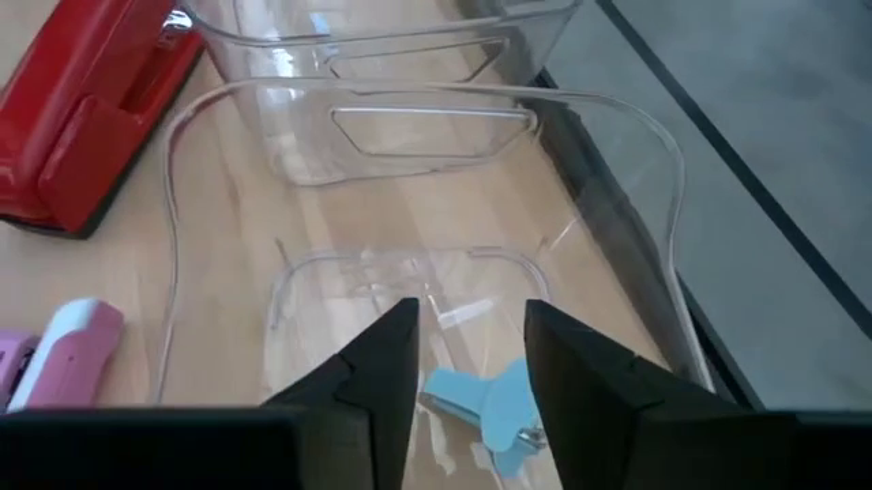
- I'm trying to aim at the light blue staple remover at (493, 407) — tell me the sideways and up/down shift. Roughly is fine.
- Jog 1 centimeter to the right and 6 centimeters down.
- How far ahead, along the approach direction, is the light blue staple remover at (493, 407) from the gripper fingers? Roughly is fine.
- 4 centimeters.
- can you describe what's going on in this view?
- a black two-fingered gripper is pointing down toward a clear plastic container on a light wooden table, with a small light blue item between the fingertips. another clear container sits behind it, and there are red and pink objects off to the left. a grey floor with dark lines shows on the right.
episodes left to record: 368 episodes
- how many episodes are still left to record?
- there are 368 episodes left to record.
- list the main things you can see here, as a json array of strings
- ["black gripper fingers", "clear plastic containers", "light blue staple remover", "red object with a black base", "pink and white object", "purple object", "wooden table", "grey floor"]
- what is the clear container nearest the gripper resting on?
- it's resting on a light wooden table.
